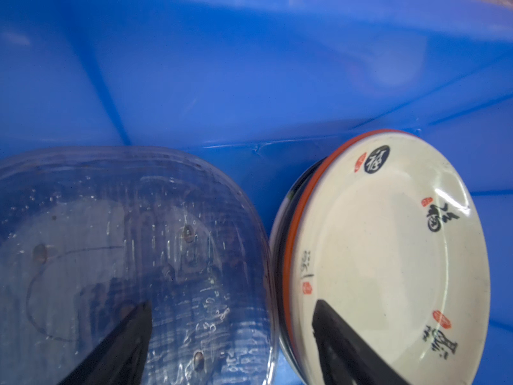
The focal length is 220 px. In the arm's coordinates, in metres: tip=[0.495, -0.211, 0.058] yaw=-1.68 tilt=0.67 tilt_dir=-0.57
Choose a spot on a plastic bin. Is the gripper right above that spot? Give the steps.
Plastic bin: pixel (248, 83)
Going straight down, the gripper lands at: (223, 299)
Error right in the picture ~ -0.005 m, after correcting for the viewing angle (in raw pixels, the point is right of the landing spot)
Error up in the picture ~ 0.079 m
Picture right, in the arm's axes = (cos(yaw), sin(yaw)) = (cos(-1.68), sin(-1.68)) = (-0.109, -0.994)
Picture up, in the arm's axes = (-sin(yaw), cos(yaw)) = (0.994, -0.109)
Move = error right * picture right + error up * picture up = -0.005 * (-0.109, -0.994) + 0.079 * (0.994, -0.109) = (0.079, -0.004) m
New position = tip + move = (0.495, -0.211) + (0.079, -0.004) = (0.574, -0.215) m
Length of the move = sqrt(0.079**2 + (-0.004)**2) = 0.079 m
Lined up (within 0.02 m)? 0.079 >= 0.02, so no
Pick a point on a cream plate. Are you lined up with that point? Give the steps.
Cream plate: pixel (390, 255)
Going straight down, the gripper lands at: (223, 299)
Error right in the picture ~ 0.110 m
Error up in the picture ~ 0.014 m
Picture right, in the arm's axes = (cos(yaw), sin(yaw)) = (cos(-1.68), sin(-1.68)) = (-0.109, -0.994)
Picture up, in the arm's axes = (-sin(yaw), cos(yaw)) = (0.994, -0.109)
Move = error right * picture right + error up * picture up = 0.110 * (-0.109, -0.994) + 0.014 * (0.994, -0.109) = (0.002, -0.111) m
New position = tip + move = (0.495, -0.211) + (0.002, -0.111) = (0.497, -0.322) m
Length of the move = sqrt(0.002**2 + (-0.111)**2) = 0.111 m
Lined up (within 0.02 m)? 0.111 >= 0.02, so no
